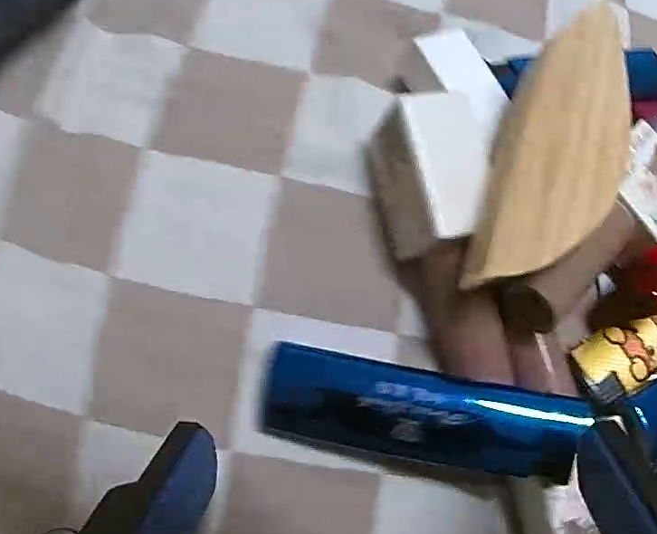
The distance from the camera to point (620, 121) is 0.13 meters.
Of point (194, 28) and the white box at (433, 156), the shallower in depth is the white box at (433, 156).
Point (264, 163) has a depth from the camera of 0.15 meters.
